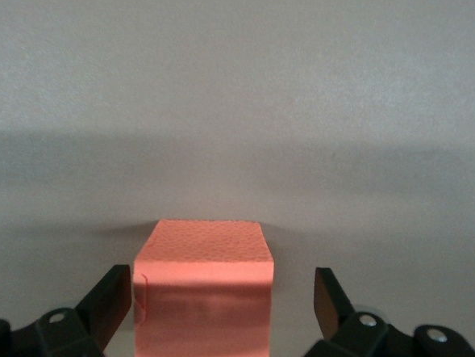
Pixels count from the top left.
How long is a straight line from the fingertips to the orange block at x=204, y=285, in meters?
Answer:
0.038m in a straight line.
